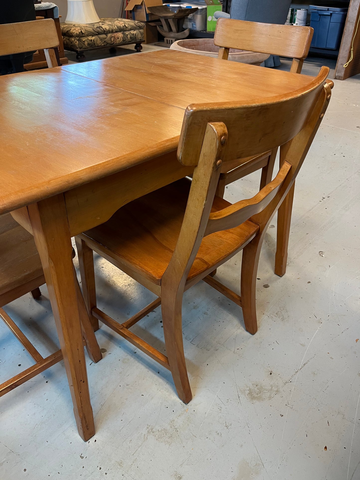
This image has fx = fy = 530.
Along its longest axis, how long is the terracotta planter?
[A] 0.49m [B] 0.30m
[A]
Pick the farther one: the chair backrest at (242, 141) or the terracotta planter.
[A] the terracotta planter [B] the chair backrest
[A]
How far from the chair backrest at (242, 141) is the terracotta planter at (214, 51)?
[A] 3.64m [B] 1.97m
[B]
